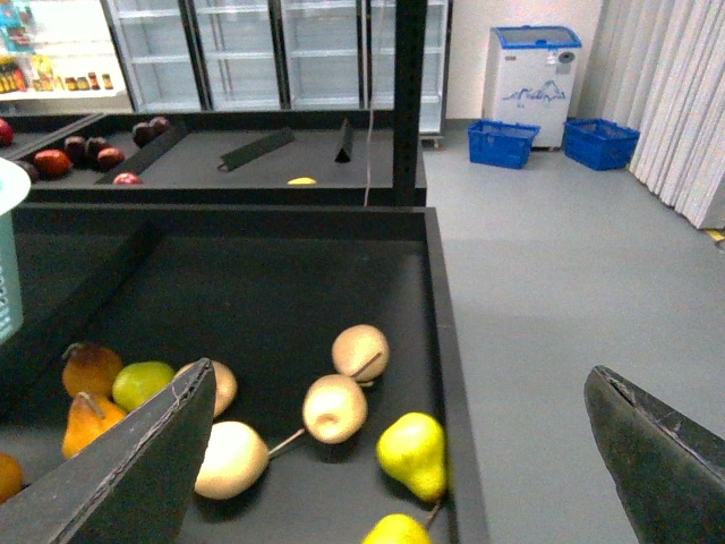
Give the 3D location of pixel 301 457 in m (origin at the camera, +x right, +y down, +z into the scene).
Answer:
(-0.073, 0.217, 0.543)

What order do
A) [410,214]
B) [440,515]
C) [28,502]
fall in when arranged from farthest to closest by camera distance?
1. [410,214]
2. [440,515]
3. [28,502]

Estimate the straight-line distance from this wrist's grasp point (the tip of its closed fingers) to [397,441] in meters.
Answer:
0.422

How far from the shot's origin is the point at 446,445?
49.4cm

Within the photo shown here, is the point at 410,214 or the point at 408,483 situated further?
the point at 410,214

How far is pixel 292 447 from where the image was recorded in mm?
555

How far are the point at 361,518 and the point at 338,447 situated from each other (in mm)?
97

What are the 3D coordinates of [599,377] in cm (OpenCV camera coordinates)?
(5.0, 2.1, 9.5)

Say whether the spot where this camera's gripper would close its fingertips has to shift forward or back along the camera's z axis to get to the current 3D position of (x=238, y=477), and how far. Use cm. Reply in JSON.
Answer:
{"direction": "forward", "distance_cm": 38.7}

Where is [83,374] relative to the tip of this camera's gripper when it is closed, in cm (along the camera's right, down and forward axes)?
(-37.9, 10.7, 49.3)

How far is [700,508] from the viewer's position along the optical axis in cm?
7.0

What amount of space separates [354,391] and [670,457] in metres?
0.507

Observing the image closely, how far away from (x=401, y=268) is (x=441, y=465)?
467 millimetres

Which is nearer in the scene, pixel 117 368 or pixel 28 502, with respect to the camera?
pixel 28 502

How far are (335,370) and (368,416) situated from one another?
4.07 inches

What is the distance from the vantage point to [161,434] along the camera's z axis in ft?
0.248

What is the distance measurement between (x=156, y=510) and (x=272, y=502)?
0.470 meters

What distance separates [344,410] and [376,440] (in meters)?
0.059

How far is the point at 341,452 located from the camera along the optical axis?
1.798ft

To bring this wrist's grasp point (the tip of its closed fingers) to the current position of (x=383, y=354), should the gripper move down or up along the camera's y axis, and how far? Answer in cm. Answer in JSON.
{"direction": "down", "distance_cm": 8.5}

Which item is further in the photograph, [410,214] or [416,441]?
[410,214]

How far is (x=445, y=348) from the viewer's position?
24.10 inches

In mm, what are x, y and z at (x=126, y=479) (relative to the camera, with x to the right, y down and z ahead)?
(-36, 31, 68)

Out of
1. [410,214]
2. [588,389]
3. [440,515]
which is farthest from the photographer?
[410,214]

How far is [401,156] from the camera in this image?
0.895 m

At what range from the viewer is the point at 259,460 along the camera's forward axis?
51.2cm

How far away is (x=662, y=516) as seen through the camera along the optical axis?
0.255 feet
